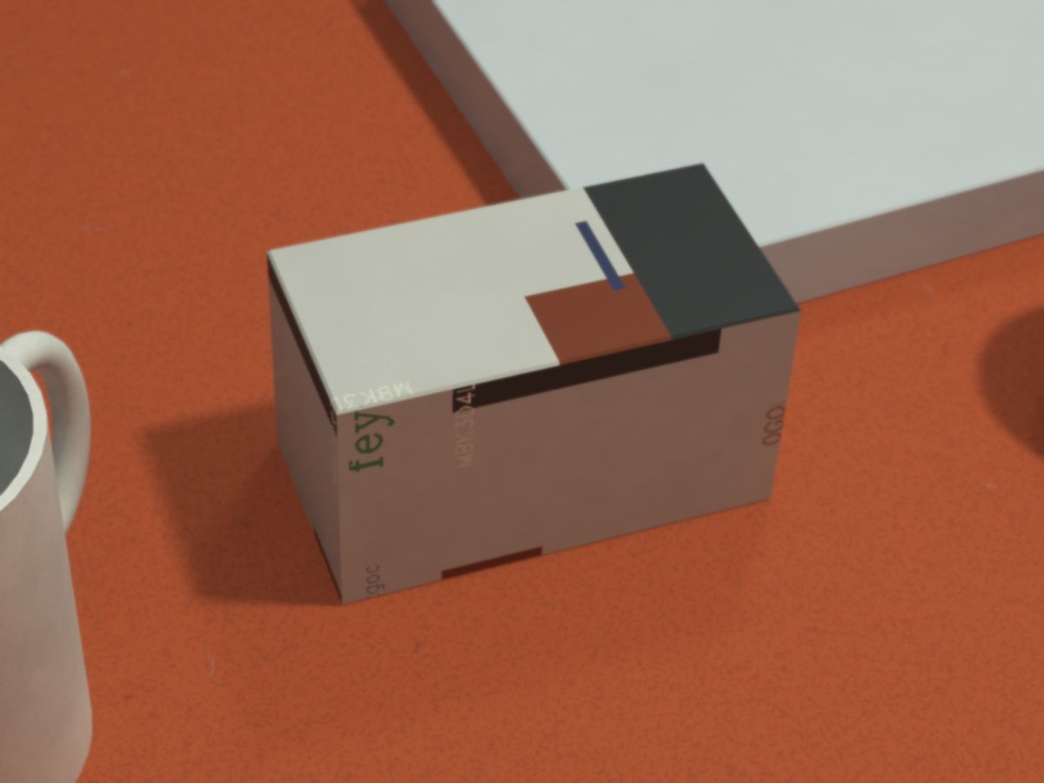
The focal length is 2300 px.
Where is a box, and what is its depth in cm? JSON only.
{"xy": [527, 377], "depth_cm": 61.0}
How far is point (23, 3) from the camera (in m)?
0.851
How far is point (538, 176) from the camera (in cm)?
75.6
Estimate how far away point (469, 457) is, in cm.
62.3
